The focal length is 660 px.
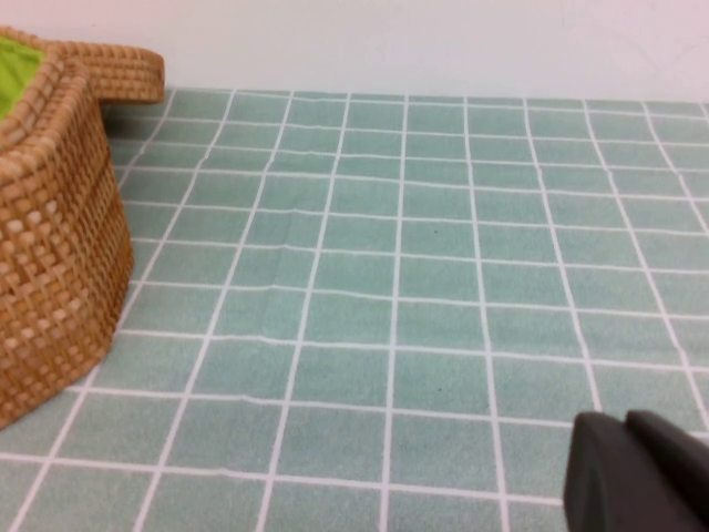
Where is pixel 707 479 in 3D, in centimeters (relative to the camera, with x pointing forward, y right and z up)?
(9.1, 4.9, -2.8)

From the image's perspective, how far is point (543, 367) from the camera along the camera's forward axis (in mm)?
360

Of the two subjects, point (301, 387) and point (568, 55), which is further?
point (568, 55)

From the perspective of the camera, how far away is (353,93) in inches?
23.69

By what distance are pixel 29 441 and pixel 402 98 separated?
1.380 feet

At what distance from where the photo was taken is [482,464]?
12.28 inches

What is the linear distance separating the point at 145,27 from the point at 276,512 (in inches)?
17.60

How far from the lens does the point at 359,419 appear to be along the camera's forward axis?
1.079 feet

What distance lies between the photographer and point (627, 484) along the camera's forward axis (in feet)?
0.294

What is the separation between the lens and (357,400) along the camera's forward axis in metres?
0.337

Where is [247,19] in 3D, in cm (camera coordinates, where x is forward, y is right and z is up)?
(56.7, -8.2, 21.5)

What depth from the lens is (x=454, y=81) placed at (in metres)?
0.593

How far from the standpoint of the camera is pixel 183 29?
0.575 meters

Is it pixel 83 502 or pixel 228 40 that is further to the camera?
pixel 228 40

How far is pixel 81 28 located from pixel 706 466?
1.992 ft

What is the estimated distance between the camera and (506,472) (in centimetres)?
30.9

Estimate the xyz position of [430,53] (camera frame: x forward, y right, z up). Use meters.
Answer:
(0.578, 0.074, 0.190)

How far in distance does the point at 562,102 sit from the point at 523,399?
1.164 ft

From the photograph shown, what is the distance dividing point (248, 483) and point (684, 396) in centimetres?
22.5

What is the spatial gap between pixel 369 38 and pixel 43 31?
282 mm

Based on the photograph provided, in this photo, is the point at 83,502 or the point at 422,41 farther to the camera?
the point at 422,41
